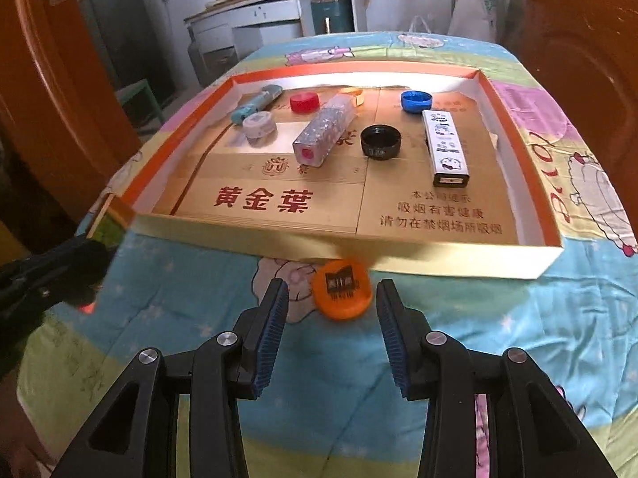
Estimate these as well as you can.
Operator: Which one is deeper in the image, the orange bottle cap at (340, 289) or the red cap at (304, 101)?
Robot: the red cap
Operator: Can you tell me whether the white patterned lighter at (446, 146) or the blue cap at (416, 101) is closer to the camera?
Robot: the white patterned lighter
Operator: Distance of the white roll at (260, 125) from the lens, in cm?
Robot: 22.7 centimeters
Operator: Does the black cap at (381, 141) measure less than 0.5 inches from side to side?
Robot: no
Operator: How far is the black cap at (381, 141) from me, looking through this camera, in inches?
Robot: 7.8 inches
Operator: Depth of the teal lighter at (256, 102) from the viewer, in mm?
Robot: 270 millimeters
